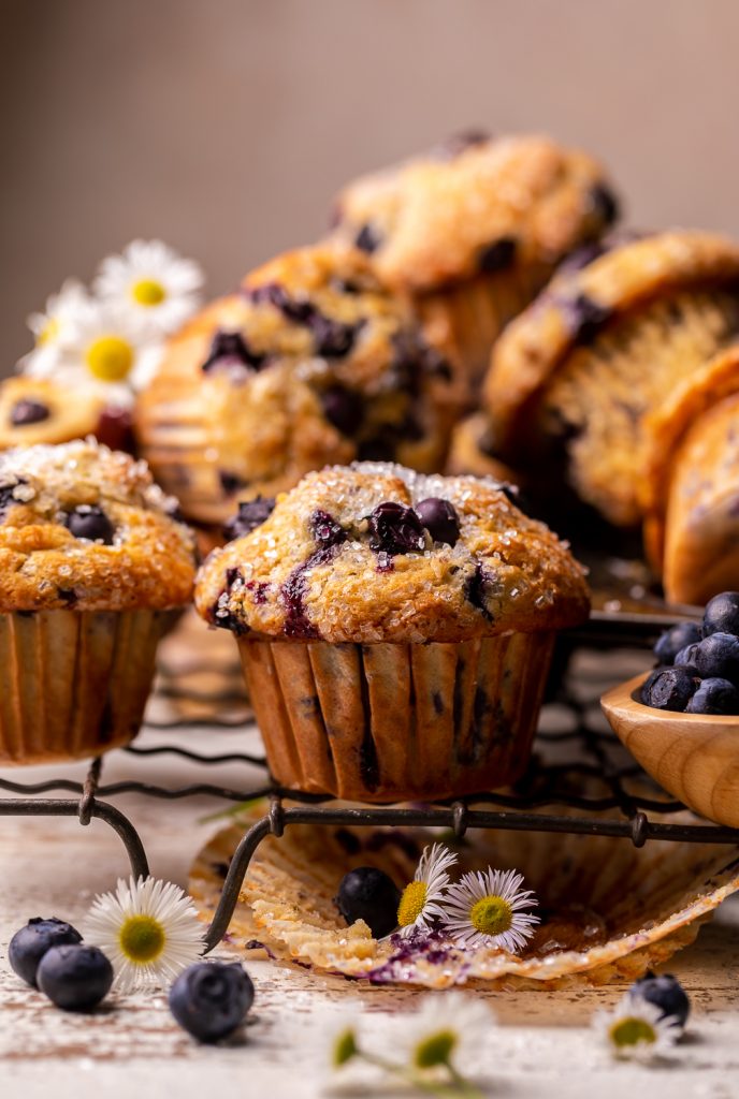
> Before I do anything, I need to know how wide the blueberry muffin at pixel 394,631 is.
Around 7.0 centimetres
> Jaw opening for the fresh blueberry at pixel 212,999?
Around 1.4 centimetres
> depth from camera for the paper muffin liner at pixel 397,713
Around 37.4 centimetres
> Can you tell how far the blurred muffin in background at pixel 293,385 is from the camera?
Around 47.4 centimetres
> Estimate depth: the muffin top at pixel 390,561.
Around 36.3 centimetres
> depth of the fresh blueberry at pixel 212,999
Around 32.6 centimetres
